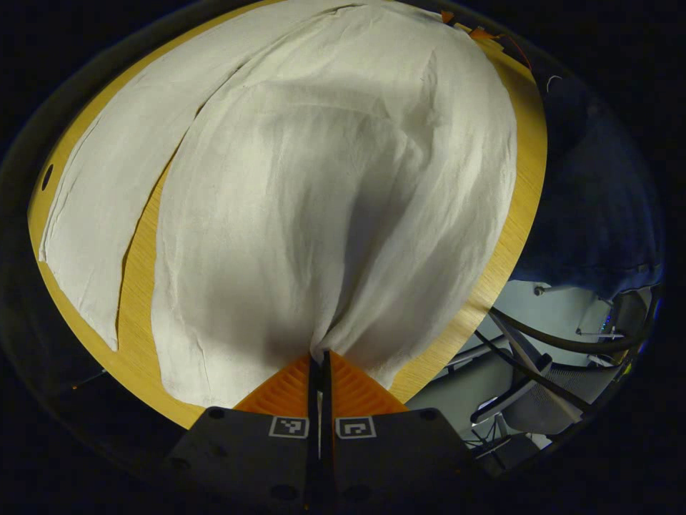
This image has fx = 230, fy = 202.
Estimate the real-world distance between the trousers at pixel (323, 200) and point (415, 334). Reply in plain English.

Somewhere around 11 centimetres.

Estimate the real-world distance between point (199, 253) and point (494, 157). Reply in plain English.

Somewhere around 22 centimetres.

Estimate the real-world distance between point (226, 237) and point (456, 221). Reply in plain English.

Somewhere around 14 centimetres.

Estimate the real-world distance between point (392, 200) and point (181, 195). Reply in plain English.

Somewhere around 13 centimetres.

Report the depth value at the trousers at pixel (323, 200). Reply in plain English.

About 13 centimetres from the camera.

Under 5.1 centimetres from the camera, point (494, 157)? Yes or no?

no

